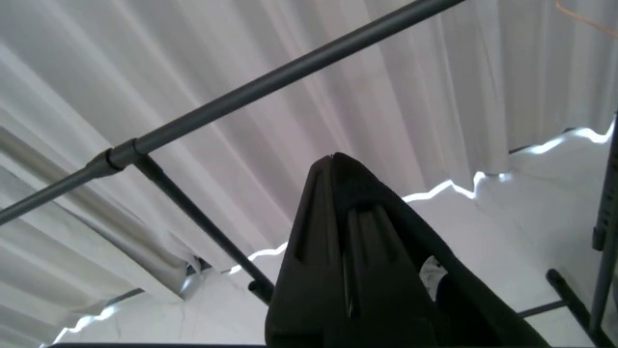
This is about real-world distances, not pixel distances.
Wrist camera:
point <115, 35> → point <234, 152> length:
0.58 metres.
point <569, 298> distance from lens:
1.01 metres.
point <546, 112> depth value:
1.35 metres.
sensor-to-point <152, 93> distance:
1.14 metres.
